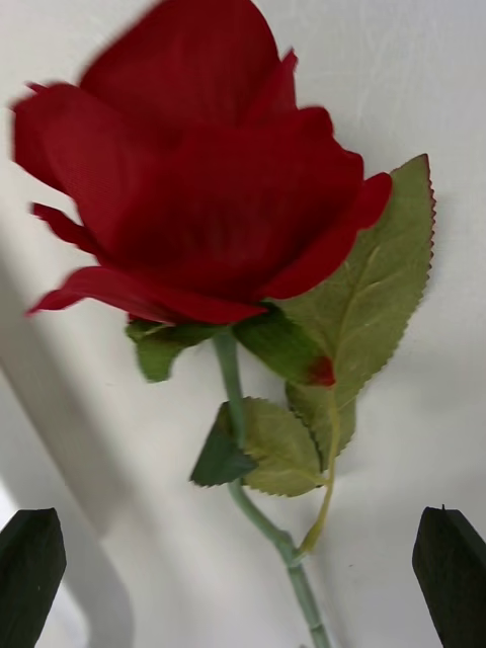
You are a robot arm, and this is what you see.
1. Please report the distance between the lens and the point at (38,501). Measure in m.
0.131
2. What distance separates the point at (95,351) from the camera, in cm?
15.0
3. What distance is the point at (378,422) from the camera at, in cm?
13.4
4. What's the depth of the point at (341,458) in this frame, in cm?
13.9
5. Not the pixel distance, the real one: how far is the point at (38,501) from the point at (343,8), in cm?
17.9
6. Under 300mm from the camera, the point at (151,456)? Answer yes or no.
yes
